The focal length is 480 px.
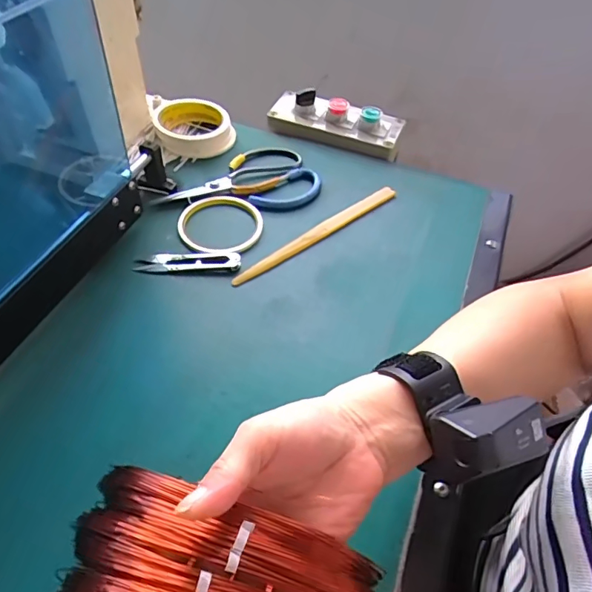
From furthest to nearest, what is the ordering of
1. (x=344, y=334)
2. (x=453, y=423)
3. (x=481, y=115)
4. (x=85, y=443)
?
(x=481, y=115), (x=344, y=334), (x=85, y=443), (x=453, y=423)

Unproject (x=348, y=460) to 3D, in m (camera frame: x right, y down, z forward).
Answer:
(0.027, 0.085, 0.249)

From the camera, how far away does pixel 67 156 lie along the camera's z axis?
560 mm

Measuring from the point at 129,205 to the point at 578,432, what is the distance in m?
0.420

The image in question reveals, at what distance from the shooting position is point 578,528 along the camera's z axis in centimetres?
24.6

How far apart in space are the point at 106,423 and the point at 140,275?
0.497ft

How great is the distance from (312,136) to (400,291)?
10.60 inches

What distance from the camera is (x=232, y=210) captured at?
539 mm

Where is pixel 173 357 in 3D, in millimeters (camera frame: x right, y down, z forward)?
(-107, 54, 422)

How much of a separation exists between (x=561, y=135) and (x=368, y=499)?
108.0 centimetres

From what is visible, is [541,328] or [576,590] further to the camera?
[541,328]

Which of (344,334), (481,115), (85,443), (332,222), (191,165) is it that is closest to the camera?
(85,443)

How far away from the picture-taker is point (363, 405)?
0.267 metres

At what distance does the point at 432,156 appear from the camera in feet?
4.355

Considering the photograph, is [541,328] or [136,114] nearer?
[541,328]

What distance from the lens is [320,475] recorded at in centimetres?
24.7

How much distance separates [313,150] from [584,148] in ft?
2.393

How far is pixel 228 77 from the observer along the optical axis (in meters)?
1.368

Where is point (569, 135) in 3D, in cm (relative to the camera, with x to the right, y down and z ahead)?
(58.9, -34.6, 103.6)

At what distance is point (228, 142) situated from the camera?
2.010 ft

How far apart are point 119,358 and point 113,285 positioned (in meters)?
0.084

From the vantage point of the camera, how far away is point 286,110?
25.38 inches
